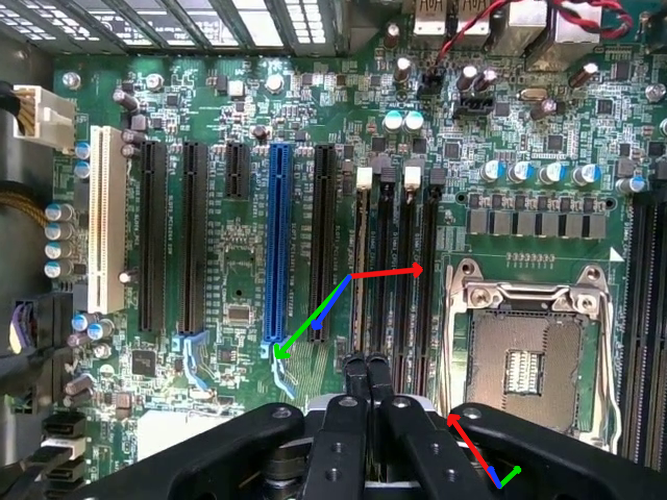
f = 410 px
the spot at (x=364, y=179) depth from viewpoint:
171 millimeters
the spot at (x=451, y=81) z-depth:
186 millimeters
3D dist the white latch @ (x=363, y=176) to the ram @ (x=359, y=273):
45 millimeters
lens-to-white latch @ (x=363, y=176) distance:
171 millimeters
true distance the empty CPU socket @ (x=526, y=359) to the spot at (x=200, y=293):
156 millimeters
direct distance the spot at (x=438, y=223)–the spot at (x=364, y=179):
44 millimeters
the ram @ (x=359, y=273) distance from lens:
188 millimeters
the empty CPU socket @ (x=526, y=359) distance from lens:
187 millimeters
